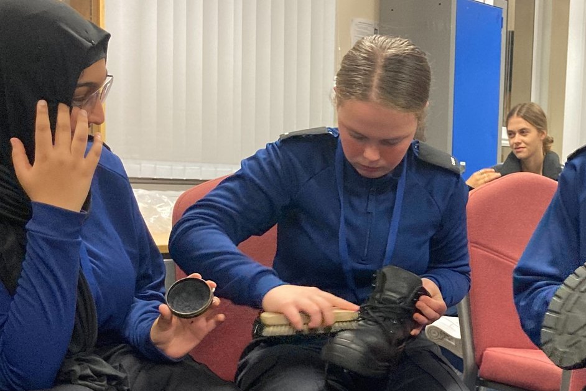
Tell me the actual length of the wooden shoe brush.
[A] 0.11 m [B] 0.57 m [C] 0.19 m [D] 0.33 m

[C] 0.19 m

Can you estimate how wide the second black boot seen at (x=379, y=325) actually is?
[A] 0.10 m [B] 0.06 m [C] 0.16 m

[A] 0.10 m

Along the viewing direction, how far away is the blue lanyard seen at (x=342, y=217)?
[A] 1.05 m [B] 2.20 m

[B] 2.20 m

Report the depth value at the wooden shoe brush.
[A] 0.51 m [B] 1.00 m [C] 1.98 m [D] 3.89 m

[C] 1.98 m

